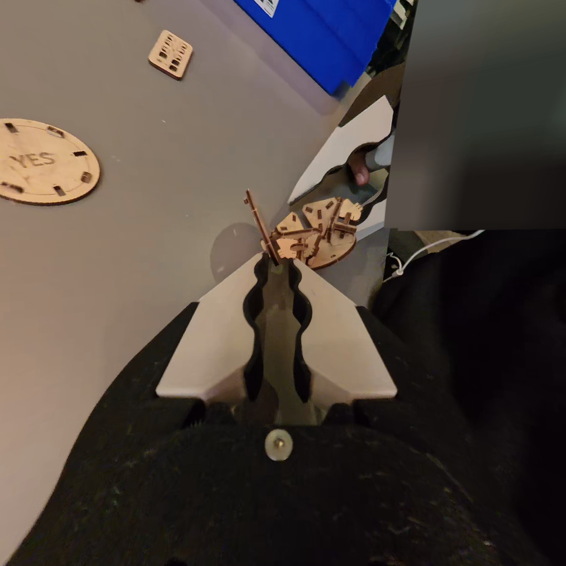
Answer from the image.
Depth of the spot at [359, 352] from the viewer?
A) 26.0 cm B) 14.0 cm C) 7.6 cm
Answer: C
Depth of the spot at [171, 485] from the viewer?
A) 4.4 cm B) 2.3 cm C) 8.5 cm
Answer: A
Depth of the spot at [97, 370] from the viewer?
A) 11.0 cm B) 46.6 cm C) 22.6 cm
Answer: A
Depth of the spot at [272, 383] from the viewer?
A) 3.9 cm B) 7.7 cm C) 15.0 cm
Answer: C
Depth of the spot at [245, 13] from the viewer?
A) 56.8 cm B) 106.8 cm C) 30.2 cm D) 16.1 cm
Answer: C
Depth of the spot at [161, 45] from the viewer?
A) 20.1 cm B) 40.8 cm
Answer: A
